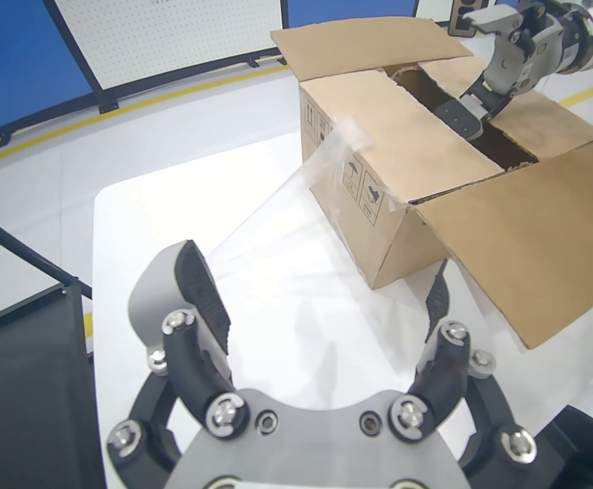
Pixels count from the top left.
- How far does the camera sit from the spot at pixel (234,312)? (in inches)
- 12.5 inches.
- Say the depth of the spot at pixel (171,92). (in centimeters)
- 200.6 centimeters.
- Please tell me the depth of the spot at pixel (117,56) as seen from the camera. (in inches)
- 68.4 inches.
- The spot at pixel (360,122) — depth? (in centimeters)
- 25.9 centimeters.
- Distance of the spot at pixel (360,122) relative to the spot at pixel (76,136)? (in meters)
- 2.237 meters.
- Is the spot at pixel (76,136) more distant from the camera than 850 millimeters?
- Yes.
